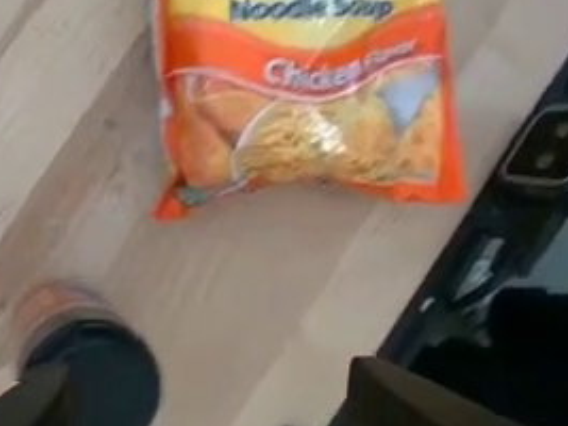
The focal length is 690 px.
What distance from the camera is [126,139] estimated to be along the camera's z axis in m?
0.304

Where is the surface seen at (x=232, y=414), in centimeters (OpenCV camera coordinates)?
(-2.5, 9.7, 33.0)

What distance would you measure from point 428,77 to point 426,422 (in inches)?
9.75

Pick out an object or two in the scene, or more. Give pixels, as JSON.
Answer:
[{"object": "small dark-capped bottle", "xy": [79, 365]}]

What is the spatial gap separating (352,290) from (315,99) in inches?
4.36

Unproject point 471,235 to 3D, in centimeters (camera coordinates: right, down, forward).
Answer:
(9.3, 1.2, 37.7)

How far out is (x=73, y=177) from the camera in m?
0.295

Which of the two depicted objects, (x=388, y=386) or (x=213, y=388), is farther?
(x=213, y=388)

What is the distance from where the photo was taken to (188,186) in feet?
0.913

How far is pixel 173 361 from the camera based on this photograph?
317mm

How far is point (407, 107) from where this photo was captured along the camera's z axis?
316 millimetres

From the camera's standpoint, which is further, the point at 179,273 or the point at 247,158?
the point at 179,273

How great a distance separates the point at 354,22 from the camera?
0.948 ft

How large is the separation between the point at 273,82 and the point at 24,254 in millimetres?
129

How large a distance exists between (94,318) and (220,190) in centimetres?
8.9

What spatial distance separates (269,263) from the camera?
33.4 centimetres

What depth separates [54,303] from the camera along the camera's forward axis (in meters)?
0.257
